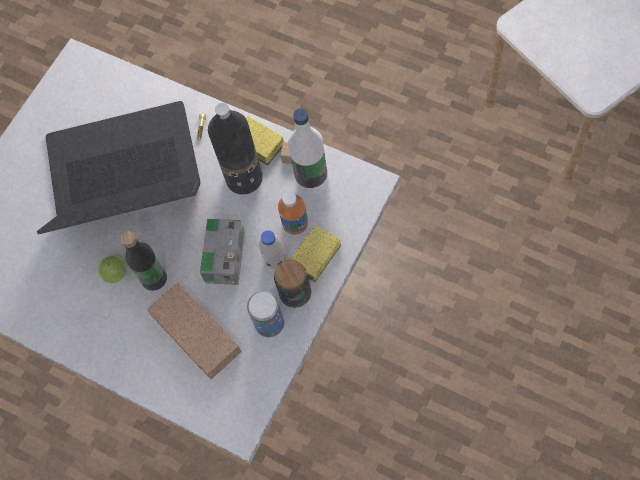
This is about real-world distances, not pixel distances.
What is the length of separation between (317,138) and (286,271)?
0.954ft

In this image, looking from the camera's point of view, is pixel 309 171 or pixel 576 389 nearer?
pixel 309 171

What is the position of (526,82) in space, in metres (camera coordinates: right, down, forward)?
(0.719, -0.548, 3.329)

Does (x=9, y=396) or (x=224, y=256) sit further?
(x=9, y=396)

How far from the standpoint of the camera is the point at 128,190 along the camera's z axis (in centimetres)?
224.4

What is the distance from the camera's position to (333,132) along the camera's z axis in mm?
3307

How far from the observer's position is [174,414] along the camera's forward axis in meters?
2.036

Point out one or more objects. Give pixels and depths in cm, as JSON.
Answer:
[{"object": "bottle", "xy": [235, 150], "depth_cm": 203.9}, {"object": "can", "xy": [265, 313], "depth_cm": 198.2}]

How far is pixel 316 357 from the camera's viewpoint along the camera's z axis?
299.4 cm

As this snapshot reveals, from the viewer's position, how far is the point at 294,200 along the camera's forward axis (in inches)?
81.54

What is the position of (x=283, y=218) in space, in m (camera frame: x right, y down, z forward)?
(-0.081, -0.047, 2.114)

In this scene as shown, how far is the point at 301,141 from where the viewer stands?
6.617 feet

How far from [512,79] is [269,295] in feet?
5.549

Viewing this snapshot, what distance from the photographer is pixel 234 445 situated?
6.564 feet

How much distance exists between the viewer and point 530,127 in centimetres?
325.9

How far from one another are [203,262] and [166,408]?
0.323 m

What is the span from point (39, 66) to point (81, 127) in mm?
1319

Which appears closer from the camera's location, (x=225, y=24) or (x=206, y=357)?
(x=206, y=357)
